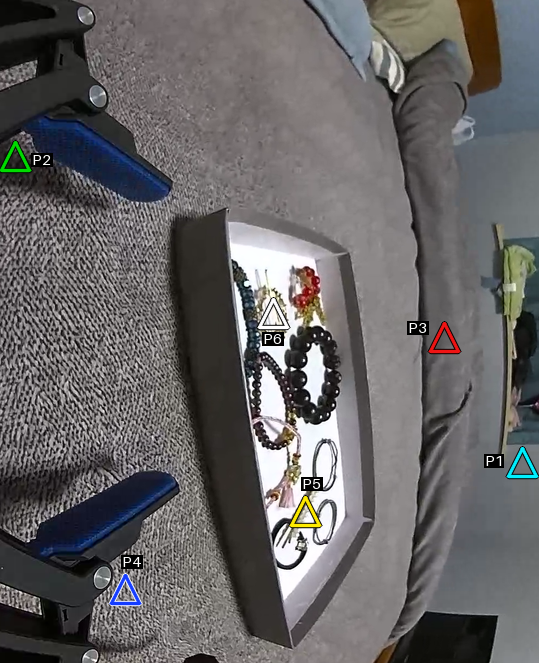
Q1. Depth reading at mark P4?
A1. From the viewpoint of this photo, mark P4 is 11.2 centimeters away.

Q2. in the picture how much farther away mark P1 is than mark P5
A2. Behind mark P5, at a greater camera distance, sits mark P1, by 152.8 centimeters.

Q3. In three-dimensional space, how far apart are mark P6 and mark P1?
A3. The segment joining mark P6 and mark P1 has a length of 256.5 centimeters.

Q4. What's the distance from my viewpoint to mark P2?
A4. The image puts mark P2 at a depth of 8.7 centimeters.

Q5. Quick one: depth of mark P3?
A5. The z-distance from the camera to mark P3 is 73.1 centimeters.

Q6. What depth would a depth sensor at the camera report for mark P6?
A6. Relative to the camera, mark P6 sits at a depth of 24.5 centimeters.

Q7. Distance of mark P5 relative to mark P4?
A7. Straight-line distance, mark P4 to mark P5: 17.4 centimeters.

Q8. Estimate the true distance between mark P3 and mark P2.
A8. A string stretched from mark P3 to mark P2 would measure 82.9 centimeters.

